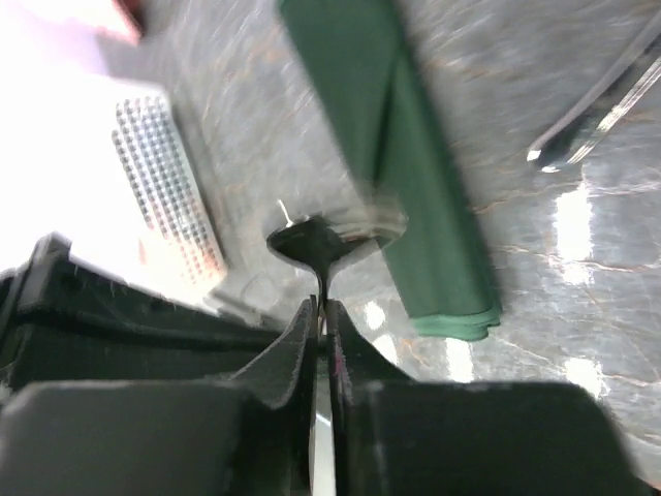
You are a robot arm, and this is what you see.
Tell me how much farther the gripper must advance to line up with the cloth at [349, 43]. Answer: The gripper's remaining advance to be level with the cloth at [349, 43] is 0.175 metres.
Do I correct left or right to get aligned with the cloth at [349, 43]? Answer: In the photo, the cloth at [349, 43] is found to the right of the gripper.
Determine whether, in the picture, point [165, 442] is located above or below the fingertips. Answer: In the picture, point [165, 442] is below the fingertips.
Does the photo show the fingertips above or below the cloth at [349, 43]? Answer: In the photo, the fingertips are below the cloth at [349, 43].
